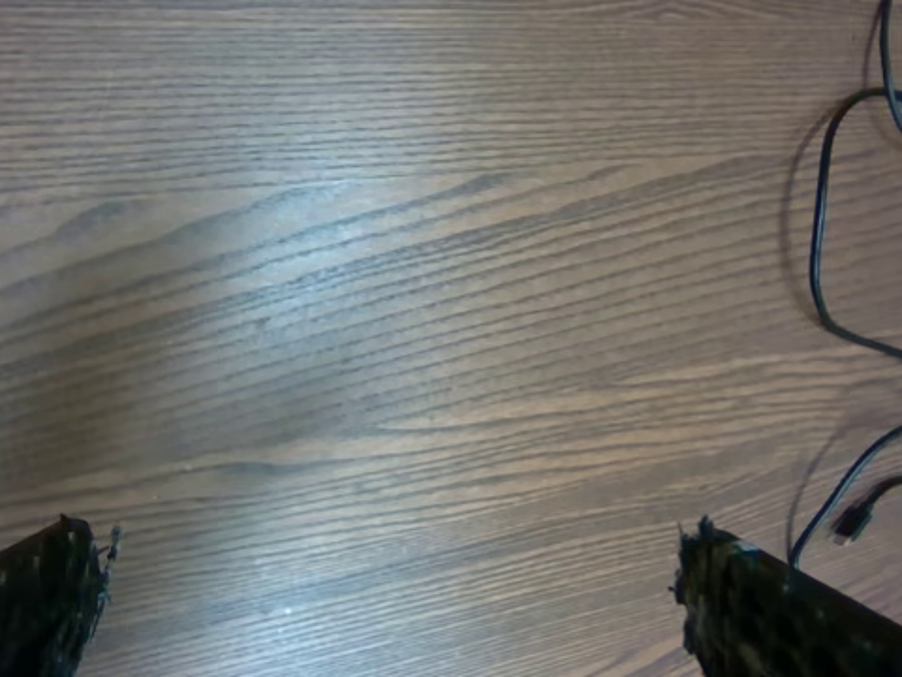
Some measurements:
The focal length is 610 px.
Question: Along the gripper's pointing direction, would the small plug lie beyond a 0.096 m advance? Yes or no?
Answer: yes

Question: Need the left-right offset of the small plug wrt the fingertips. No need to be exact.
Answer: right by 0.30 m

